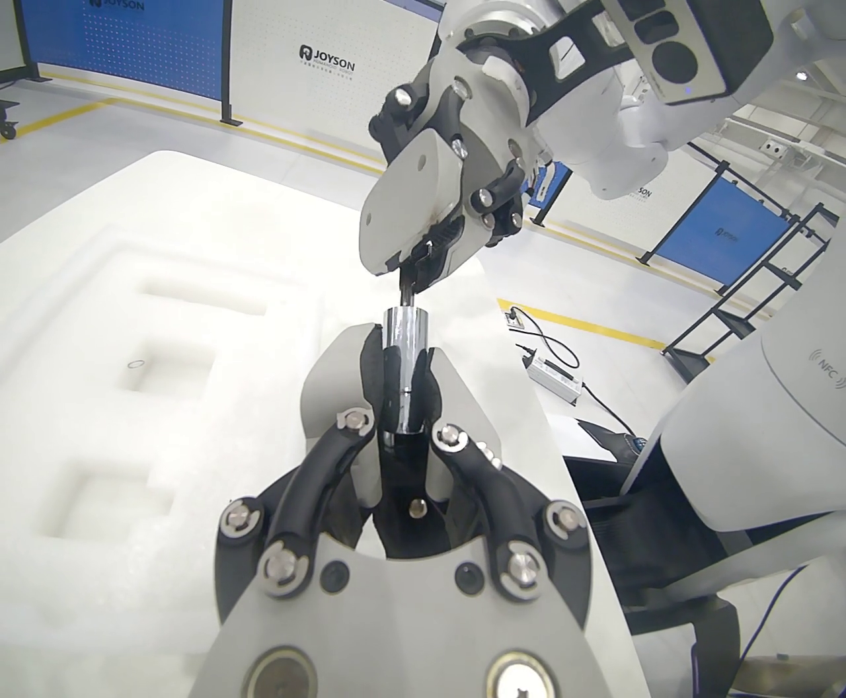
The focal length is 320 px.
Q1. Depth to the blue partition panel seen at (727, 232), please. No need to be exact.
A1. 3176 mm

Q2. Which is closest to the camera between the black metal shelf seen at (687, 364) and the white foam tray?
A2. the white foam tray

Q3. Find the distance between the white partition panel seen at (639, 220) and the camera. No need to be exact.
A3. 3199 mm

